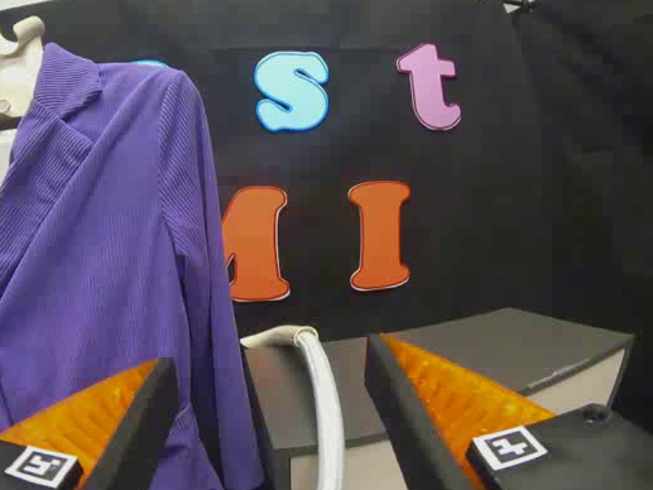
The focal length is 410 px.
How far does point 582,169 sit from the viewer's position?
107.2cm

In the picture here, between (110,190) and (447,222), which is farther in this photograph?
(447,222)

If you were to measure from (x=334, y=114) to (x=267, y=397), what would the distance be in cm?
78.6

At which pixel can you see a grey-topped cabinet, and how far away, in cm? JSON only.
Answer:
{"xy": [524, 352], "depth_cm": 56.0}

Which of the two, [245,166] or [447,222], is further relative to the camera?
[447,222]

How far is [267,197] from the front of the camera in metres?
0.970

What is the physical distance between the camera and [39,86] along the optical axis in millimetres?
291

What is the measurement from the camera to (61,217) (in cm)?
29.4

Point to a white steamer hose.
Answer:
(322, 454)

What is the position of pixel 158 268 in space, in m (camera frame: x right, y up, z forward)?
(-0.135, -0.025, 0.317)

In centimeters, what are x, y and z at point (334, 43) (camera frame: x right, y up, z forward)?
(3.5, 61.2, 98.4)

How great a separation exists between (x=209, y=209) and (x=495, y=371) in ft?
1.444

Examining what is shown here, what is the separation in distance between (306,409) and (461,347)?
0.954 ft

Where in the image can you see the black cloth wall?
[651, 138]

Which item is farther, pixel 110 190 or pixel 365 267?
pixel 365 267

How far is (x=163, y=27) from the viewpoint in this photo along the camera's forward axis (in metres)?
0.907

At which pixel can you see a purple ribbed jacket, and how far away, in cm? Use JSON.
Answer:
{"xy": [82, 264], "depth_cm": 30.1}

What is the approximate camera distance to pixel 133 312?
0.308 meters

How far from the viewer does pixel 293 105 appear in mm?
964

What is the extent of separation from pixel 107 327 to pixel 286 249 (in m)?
0.699

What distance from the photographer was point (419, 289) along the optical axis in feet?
3.487
